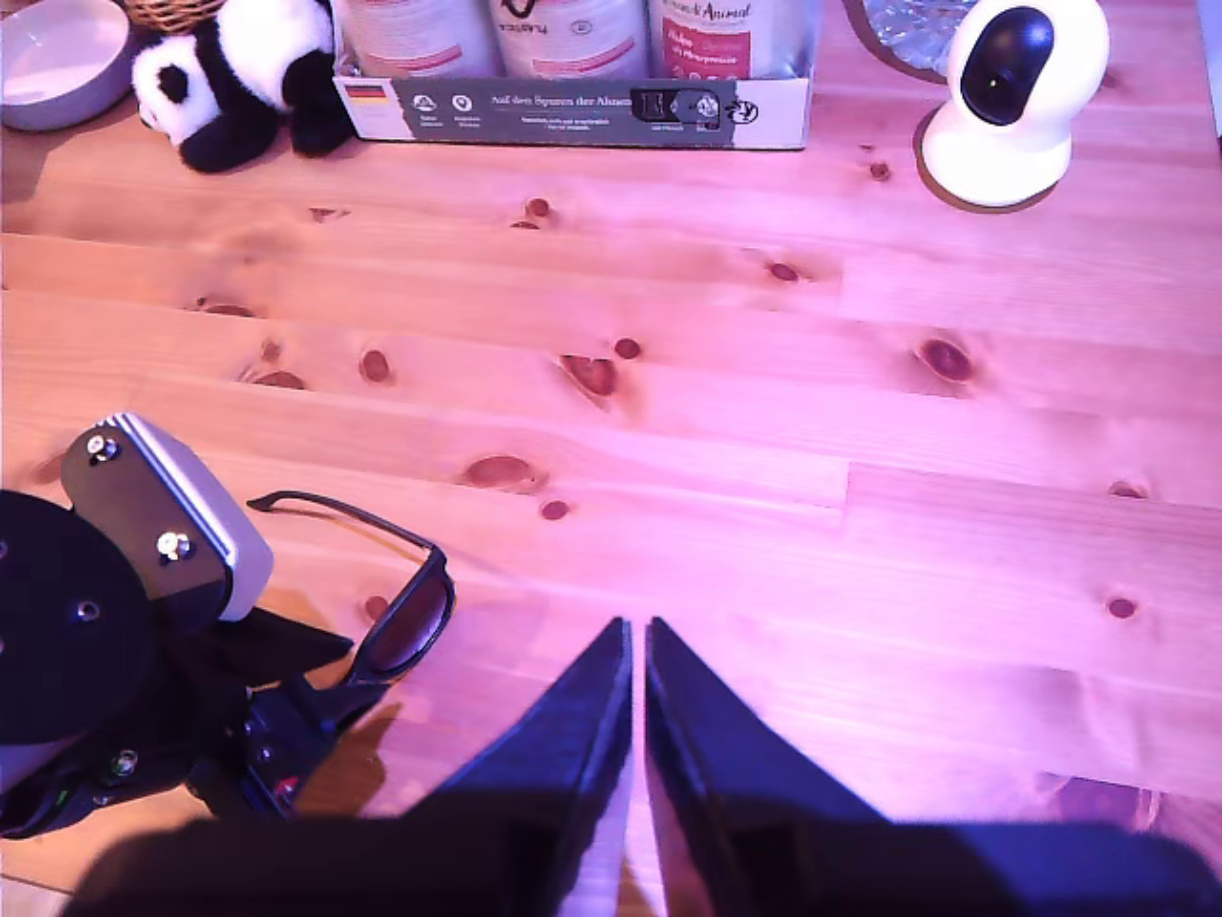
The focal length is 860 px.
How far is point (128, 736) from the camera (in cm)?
26.0
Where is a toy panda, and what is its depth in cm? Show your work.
Pixel: (218, 86)
Endpoints: (140, 103), (332, 67)
Size in pixels = sqrt((332 - 140)^2 + (103 - 67)^2) = 195 px
Actual size ≈ 13.5 cm
Depth = focal length * actual size / size in pixels = 860 * 13.5 / 195 = 59.5 cm
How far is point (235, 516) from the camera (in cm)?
25.5
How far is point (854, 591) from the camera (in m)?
0.422
